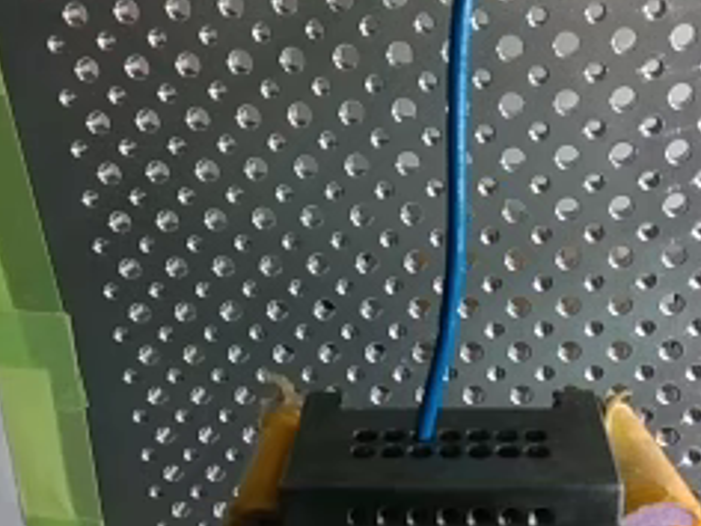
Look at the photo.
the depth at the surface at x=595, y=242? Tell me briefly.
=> About 339 mm from the camera.
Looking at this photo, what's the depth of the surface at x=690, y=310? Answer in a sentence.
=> I'd estimate 340 mm.
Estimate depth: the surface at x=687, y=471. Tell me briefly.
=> Around 364 mm.
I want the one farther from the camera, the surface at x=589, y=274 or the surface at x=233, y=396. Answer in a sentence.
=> The surface at x=233, y=396 is farther.
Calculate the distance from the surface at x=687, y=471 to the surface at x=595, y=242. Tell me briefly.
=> Straight line: 111 mm.
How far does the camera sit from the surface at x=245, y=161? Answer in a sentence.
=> Its depth is about 356 mm.
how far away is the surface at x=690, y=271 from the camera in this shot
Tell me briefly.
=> Roughly 335 mm from the viewpoint.
